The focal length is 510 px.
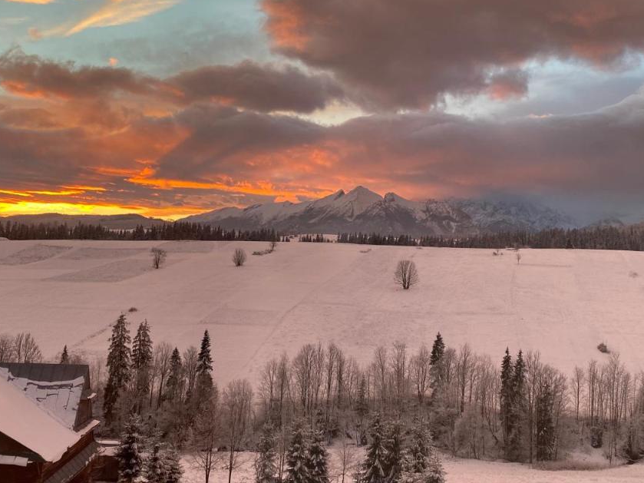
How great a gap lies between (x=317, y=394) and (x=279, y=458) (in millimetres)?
23904

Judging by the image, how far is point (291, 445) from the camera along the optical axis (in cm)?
4615

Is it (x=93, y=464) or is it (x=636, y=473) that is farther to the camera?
(x=636, y=473)

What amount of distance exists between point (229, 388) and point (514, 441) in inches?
1519

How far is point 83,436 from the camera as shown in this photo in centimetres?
3679

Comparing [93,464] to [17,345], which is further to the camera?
[17,345]

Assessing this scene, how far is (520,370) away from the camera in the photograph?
71194mm

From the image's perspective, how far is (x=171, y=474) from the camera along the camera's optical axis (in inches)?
1724

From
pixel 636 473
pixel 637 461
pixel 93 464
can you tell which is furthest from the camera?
pixel 637 461

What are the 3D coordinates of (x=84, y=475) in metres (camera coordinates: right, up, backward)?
(-15.54, -15.41, -36.47)

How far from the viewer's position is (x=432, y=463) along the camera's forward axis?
36.4 metres

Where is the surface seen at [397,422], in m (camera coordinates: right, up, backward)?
(6.82, -15.75, -45.34)

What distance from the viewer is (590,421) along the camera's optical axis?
234 feet

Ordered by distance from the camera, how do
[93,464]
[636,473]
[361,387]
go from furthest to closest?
[361,387], [636,473], [93,464]

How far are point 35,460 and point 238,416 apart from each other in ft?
123

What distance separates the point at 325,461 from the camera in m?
45.6

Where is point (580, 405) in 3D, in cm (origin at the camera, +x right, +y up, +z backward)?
(3966, -2501, -7661)

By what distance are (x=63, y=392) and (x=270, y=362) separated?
46025mm

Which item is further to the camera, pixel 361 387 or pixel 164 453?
pixel 361 387

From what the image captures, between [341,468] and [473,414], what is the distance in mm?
26041

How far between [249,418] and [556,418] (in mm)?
40471

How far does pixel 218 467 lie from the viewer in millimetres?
56211

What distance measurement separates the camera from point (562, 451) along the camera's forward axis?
65.8 metres
